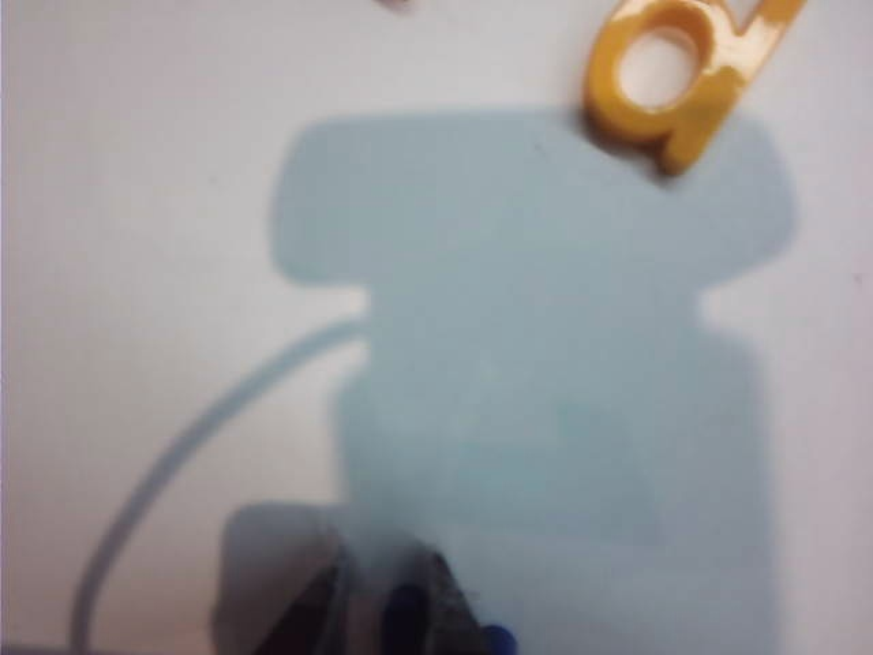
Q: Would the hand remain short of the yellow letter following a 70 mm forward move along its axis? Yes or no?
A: no
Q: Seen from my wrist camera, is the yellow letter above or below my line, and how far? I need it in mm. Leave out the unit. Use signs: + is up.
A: 68
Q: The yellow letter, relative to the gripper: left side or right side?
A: right
